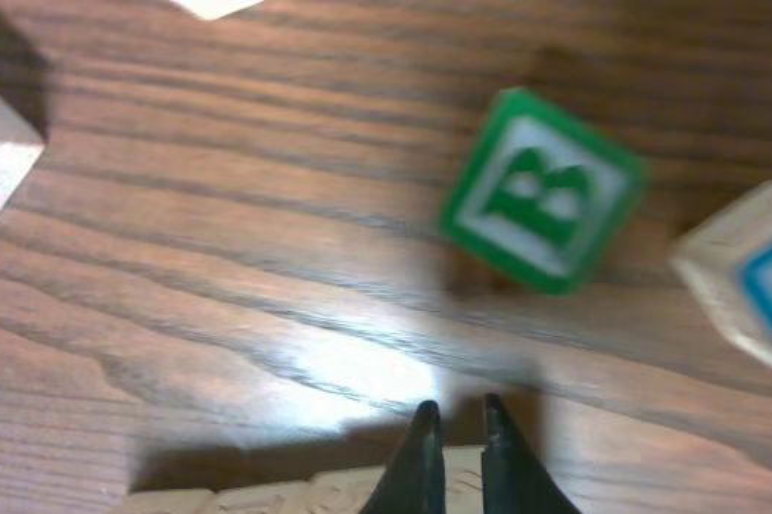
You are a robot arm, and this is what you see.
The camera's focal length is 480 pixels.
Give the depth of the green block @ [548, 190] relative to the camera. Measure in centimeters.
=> Its depth is about 8.9 cm.
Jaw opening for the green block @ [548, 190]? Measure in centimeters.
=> 3.0 cm
